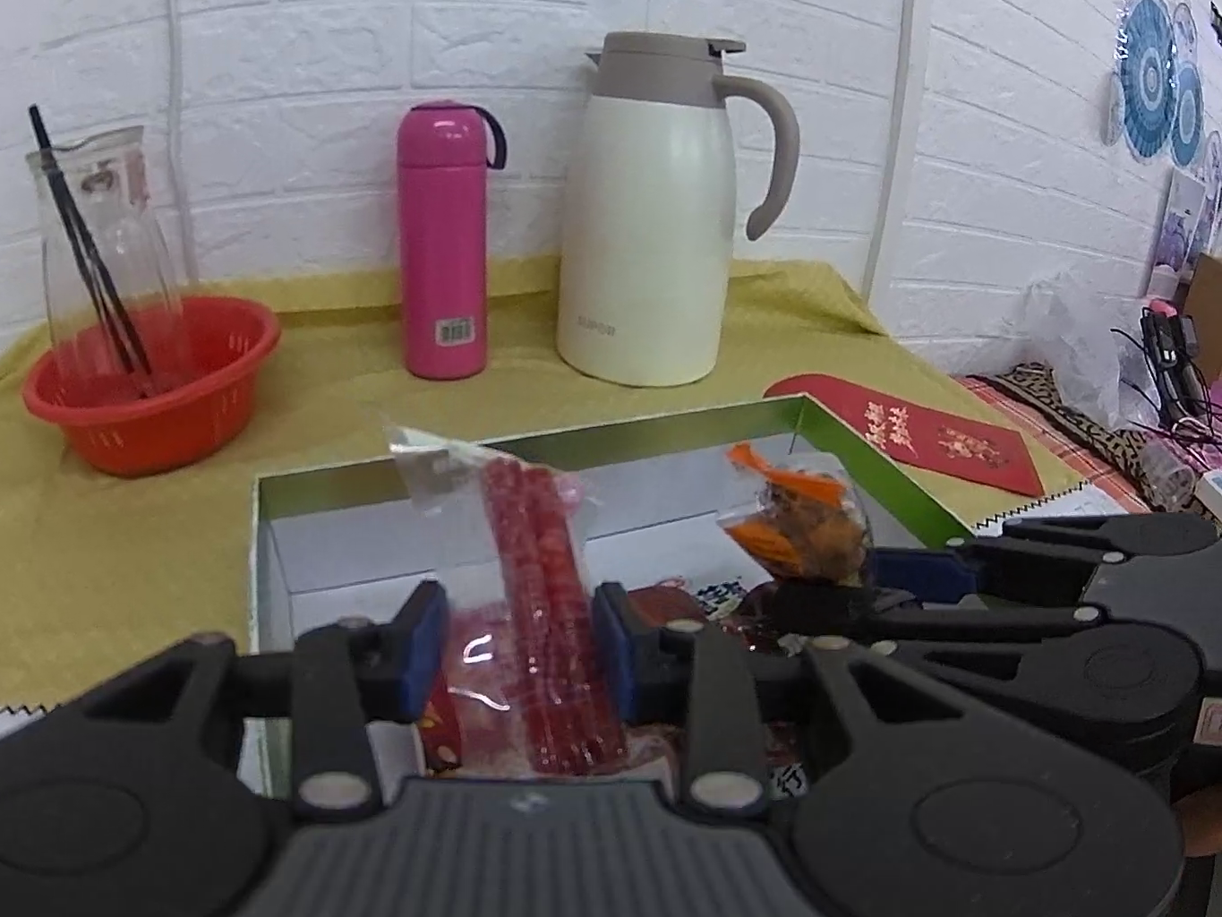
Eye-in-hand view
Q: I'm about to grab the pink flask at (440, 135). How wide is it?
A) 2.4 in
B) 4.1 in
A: A) 2.4 in
